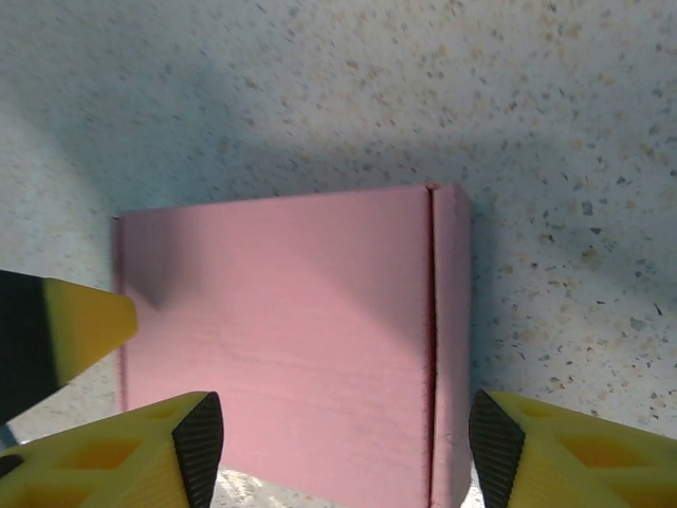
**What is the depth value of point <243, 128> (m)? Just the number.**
0.207

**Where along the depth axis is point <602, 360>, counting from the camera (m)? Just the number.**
0.136

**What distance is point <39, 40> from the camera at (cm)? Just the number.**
29.5

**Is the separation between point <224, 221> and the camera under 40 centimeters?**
Yes

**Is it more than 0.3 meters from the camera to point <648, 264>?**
No

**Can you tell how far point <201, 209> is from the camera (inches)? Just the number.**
6.5

